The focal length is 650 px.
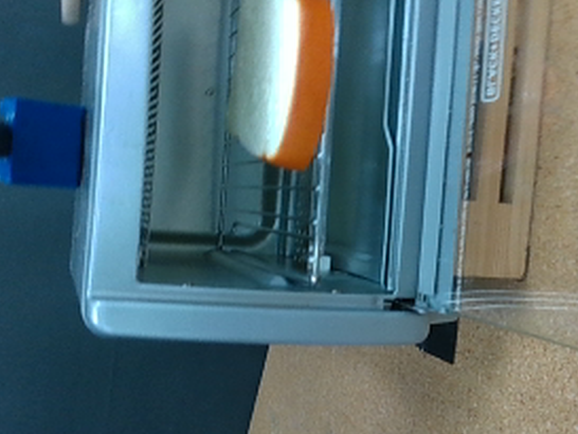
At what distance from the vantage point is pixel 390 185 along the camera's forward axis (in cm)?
36.4

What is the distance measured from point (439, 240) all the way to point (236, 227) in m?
0.247

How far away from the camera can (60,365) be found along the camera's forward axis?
753 mm

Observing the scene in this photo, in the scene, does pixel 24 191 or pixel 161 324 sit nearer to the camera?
pixel 161 324

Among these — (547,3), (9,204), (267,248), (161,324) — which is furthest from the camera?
(9,204)

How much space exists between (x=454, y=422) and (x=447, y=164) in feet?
0.638

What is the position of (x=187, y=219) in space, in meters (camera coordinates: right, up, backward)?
(-0.087, -0.002, -0.556)

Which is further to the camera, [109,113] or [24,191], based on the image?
[24,191]

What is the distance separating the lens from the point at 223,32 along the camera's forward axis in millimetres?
561

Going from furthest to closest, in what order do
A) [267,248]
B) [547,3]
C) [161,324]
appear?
[267,248] > [547,3] > [161,324]

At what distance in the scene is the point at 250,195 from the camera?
566 millimetres

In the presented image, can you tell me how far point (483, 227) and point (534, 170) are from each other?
0.048 m

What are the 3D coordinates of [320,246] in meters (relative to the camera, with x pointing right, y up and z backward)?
(0.017, -0.016, -0.346)

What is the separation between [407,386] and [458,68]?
0.264m

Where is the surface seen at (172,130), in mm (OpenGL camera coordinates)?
(-99, 74, -554)

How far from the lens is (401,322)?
0.351m

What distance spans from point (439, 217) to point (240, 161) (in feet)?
0.817

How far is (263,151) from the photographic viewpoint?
1.205 feet

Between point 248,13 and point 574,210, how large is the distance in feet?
0.750

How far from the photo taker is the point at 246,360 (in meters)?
0.830

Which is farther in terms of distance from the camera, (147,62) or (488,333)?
(488,333)

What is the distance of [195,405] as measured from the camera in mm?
827

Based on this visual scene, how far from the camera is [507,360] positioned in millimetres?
395
